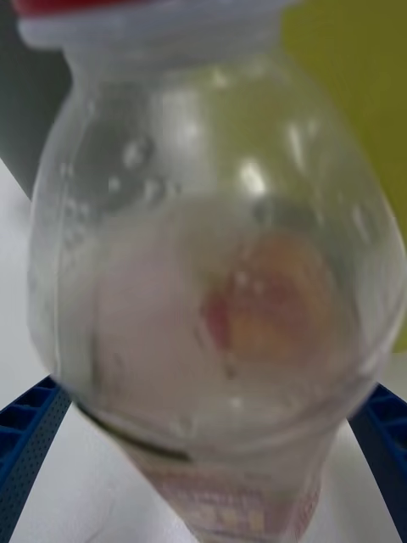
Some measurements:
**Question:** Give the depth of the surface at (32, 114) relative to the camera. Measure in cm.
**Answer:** 26.6 centimetres or so.

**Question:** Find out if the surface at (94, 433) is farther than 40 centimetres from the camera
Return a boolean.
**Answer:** False

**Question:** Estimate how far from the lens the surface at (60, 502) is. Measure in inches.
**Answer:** About 6.5 inches.

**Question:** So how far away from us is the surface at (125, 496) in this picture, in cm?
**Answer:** Around 16.5 centimetres.

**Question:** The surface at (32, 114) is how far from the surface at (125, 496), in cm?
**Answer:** ~27.8 centimetres

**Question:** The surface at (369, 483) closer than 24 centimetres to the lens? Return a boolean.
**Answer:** True

